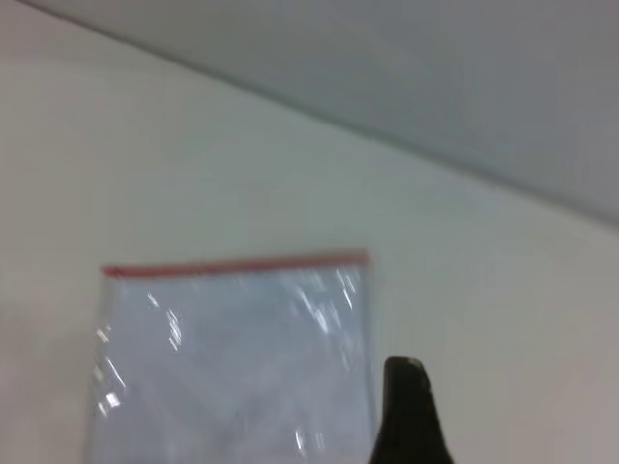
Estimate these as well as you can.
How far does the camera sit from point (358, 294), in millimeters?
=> Point (358, 294) lies at roughly 706 millimeters from the camera.
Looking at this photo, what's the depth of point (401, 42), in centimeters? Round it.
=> Point (401, 42) sits 61 centimeters from the camera.
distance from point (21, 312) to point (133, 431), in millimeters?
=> Going straight from point (21, 312) to point (133, 431) covers 195 millimeters.
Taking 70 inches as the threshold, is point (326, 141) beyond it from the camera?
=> No
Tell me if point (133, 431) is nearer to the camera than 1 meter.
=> Yes
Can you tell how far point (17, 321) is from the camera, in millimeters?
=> Point (17, 321) sits 688 millimeters from the camera.
